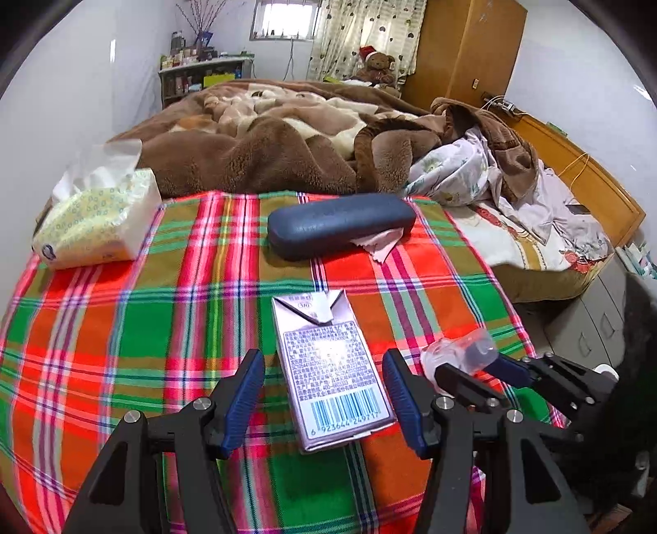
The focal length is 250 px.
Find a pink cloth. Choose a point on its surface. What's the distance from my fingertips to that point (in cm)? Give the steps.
Where the fingertips would meet: at (325, 354), depth ≈ 13.1 cm
Pink cloth: at (382, 242), depth ≈ 22.2 cm
Forward = object depth − fingertip depth = 22.2 − 13.1 = 9.1 cm
Right of the fingertips ≈ 5.1 cm
Down from the fingertips ≈ -7.6 cm
Total distance = √(forward² + right² + down²) = √(9.1² + 5.1² + (-7.6)²) = 12.9 cm
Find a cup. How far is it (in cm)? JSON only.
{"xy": [456, 353], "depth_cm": 14.3}
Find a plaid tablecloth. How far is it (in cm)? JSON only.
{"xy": [123, 329], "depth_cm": 13.8}
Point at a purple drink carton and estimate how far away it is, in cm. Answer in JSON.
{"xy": [325, 329], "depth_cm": 10.7}
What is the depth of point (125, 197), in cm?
15.7
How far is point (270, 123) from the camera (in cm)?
34.9
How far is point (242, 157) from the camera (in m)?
0.321
